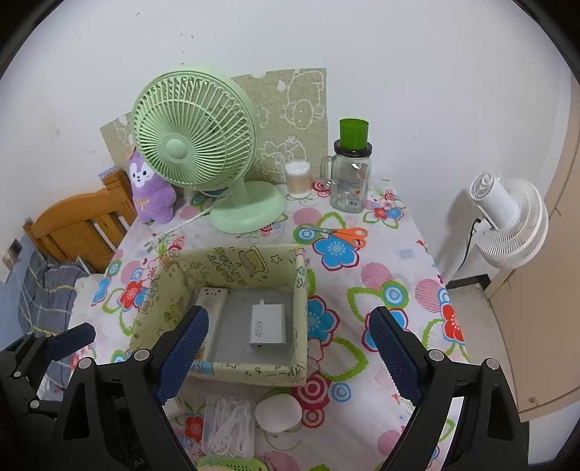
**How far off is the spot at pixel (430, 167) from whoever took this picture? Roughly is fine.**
52 centimeters

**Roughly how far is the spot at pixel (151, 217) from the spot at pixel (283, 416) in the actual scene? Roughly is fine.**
54 centimeters

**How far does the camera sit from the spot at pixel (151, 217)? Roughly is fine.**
51 centimeters

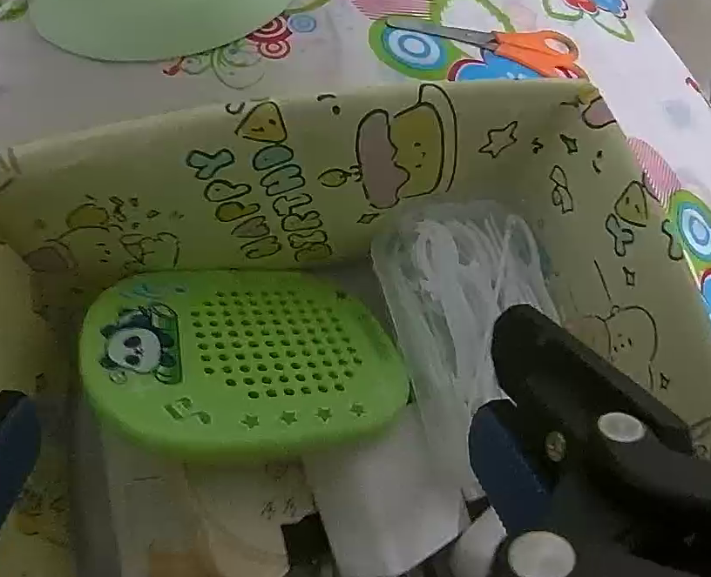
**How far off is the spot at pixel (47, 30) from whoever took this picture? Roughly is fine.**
25 centimeters

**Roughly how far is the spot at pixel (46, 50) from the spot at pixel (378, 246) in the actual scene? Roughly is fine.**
23 centimeters

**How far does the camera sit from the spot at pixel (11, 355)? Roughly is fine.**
13 centimeters

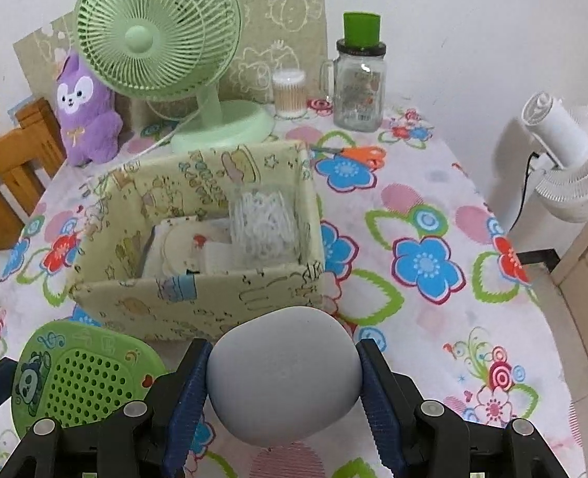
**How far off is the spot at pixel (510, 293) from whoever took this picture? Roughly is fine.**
29 centimeters

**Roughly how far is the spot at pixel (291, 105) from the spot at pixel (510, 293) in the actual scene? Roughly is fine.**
44 centimeters

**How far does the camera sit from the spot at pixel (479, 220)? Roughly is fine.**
36 centimeters

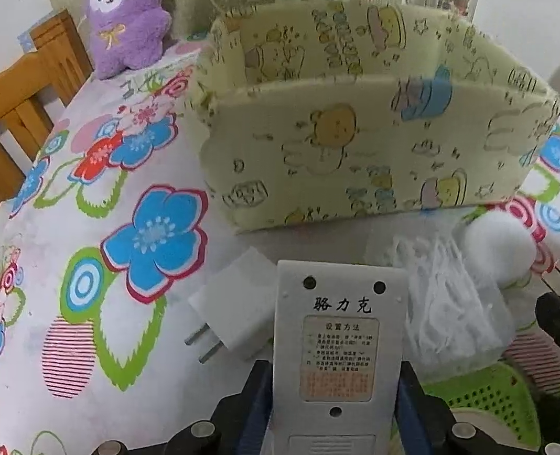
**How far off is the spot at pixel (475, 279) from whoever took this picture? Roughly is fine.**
15 centimeters

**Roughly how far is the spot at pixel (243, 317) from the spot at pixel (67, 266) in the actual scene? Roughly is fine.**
17 centimeters

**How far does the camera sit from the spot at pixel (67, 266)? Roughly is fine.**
22 centimeters

